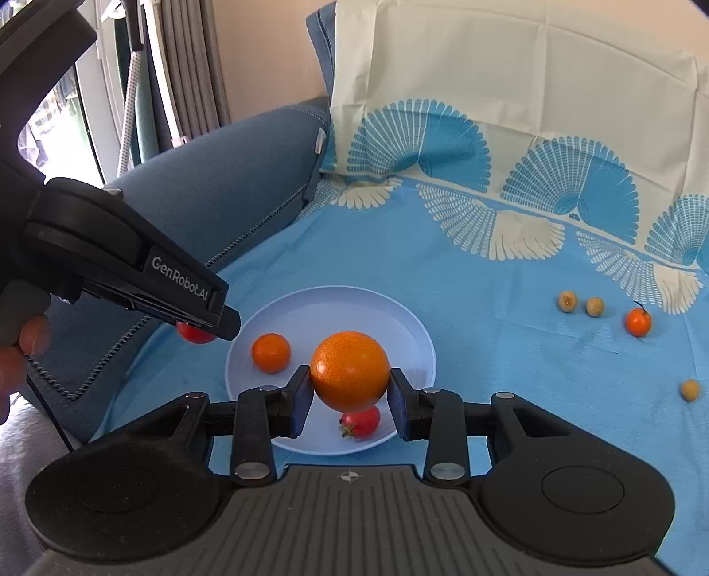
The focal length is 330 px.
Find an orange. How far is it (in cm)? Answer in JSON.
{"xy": [350, 367], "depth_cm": 12.2}
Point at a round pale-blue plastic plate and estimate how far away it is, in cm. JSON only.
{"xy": [306, 317], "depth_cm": 35.3}
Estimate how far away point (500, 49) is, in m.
0.390
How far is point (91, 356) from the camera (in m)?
0.257
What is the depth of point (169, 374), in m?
0.308
